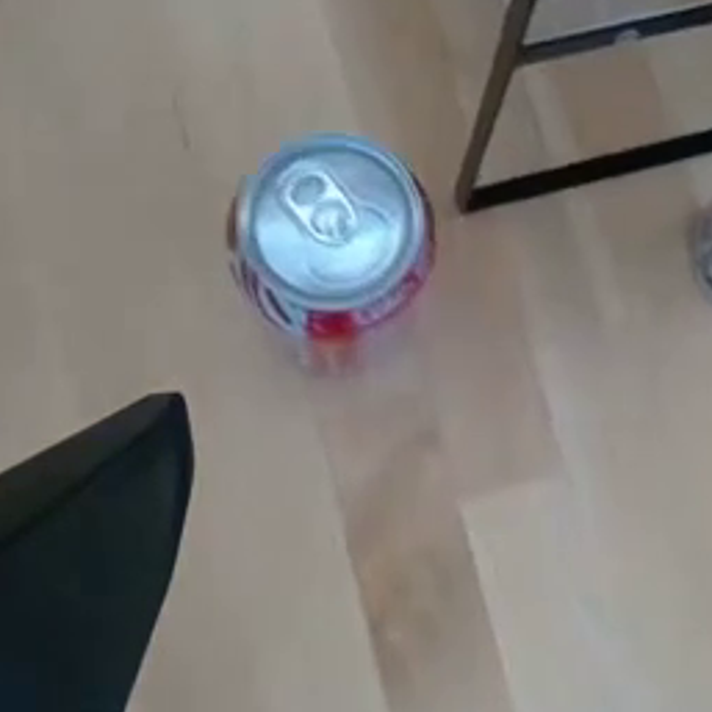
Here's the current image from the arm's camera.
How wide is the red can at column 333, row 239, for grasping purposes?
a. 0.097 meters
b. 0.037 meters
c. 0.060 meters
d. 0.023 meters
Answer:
c
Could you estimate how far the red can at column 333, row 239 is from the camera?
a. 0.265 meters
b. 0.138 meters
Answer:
a
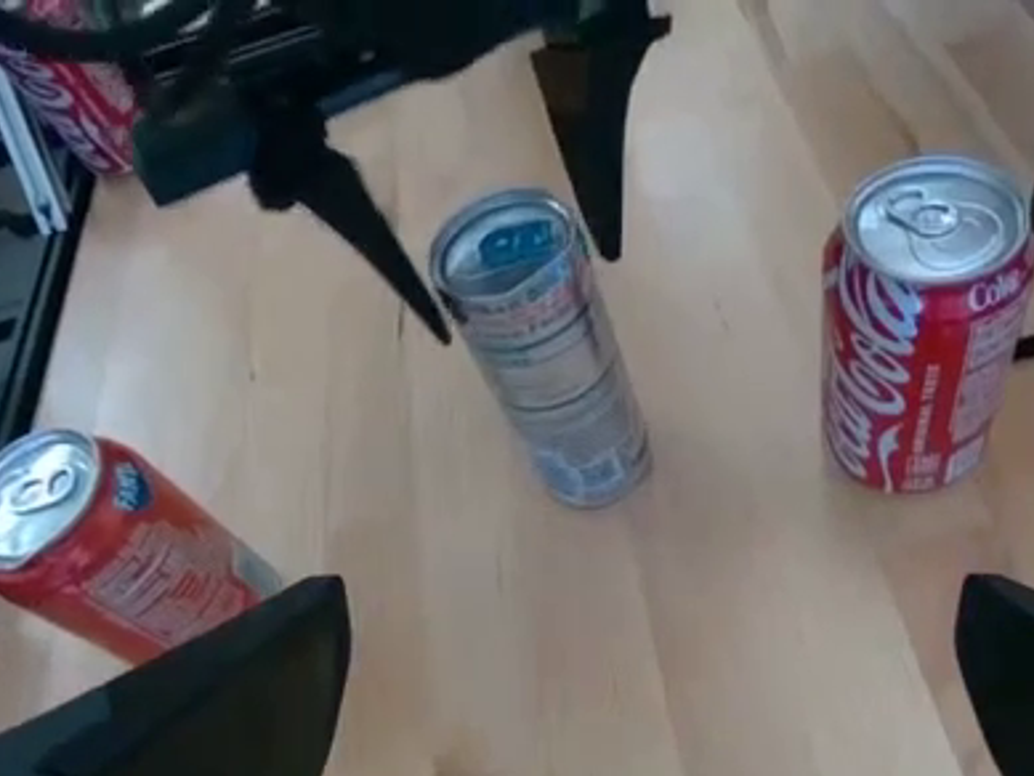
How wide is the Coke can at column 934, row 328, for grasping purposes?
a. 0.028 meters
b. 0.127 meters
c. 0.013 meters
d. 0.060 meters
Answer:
d
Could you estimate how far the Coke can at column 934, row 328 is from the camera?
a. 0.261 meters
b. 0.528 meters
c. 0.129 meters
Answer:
a
